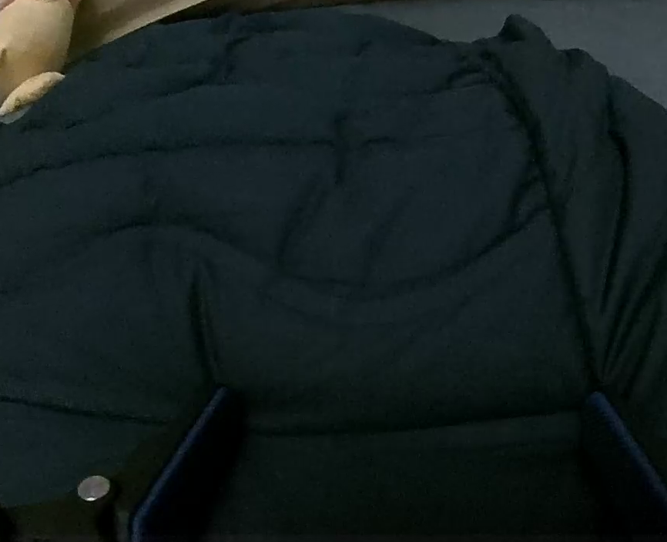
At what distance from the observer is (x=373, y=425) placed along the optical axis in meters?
0.11

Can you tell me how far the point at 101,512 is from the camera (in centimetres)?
6.9

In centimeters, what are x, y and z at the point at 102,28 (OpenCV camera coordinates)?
(-42.9, -41.9, 70.0)

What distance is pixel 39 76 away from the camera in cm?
51.2

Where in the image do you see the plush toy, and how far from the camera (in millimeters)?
[31, 16], 491 millimeters

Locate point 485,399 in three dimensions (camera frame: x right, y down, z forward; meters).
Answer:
(0.034, 0.030, 0.104)

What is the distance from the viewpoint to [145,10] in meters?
0.68

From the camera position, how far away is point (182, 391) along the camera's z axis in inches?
4.72

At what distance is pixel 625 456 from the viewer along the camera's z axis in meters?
0.08

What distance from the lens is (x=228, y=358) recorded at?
0.401ft

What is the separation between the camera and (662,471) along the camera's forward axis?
0.07 metres
